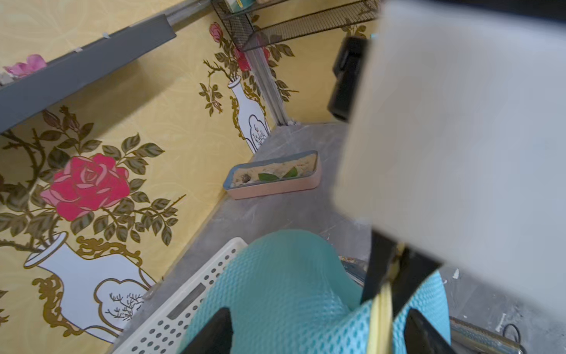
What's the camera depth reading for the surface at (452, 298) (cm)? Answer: It's roughly 34.4 cm from the lens.
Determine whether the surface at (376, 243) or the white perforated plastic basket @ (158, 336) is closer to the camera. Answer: The nearer one is the surface at (376, 243).
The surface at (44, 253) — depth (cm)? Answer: The depth is 48.0 cm.
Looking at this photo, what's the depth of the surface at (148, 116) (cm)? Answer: 60.7 cm or so.
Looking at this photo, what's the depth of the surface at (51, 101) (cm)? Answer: Approximately 35.2 cm.
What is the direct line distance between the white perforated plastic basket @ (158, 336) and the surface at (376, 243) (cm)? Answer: roughly 48.0 cm
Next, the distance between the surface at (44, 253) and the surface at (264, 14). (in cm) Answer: 70.4 cm or so.
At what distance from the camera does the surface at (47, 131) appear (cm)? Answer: That's 47.8 cm.
